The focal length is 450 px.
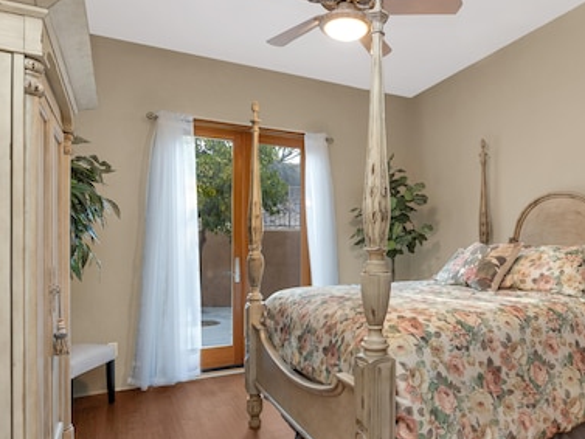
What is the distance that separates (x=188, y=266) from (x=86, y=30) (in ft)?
8.41

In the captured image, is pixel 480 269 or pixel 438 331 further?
pixel 480 269

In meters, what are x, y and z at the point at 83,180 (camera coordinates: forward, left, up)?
(3.35, 1.38, 0.25)

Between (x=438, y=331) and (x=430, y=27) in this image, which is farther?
(x=430, y=27)

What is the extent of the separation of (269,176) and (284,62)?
1061 mm

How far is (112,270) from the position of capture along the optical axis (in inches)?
154

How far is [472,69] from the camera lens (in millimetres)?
4037

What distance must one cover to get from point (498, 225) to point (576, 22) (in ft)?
5.37

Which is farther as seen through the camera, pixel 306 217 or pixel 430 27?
pixel 306 217

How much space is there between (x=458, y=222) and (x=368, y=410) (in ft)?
10.3

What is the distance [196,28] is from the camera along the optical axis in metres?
3.67

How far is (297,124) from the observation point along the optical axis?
4.49 m

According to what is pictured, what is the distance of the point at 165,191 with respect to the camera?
13.0 ft

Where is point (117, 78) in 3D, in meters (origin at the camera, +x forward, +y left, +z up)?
(3.99, 1.37, 1.13)

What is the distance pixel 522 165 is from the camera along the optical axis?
11.3 ft

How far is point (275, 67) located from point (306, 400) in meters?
3.20

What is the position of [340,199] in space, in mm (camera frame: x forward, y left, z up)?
(4634, -522, 205)

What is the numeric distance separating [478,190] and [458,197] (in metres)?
0.30

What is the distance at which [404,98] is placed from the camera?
16.5ft

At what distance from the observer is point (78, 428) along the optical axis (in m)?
3.06

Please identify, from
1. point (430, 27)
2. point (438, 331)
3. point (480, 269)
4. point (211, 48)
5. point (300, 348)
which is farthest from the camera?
point (211, 48)

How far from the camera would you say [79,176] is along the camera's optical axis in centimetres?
331

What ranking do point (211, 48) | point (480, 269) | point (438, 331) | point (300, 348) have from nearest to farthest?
1. point (438, 331)
2. point (300, 348)
3. point (480, 269)
4. point (211, 48)
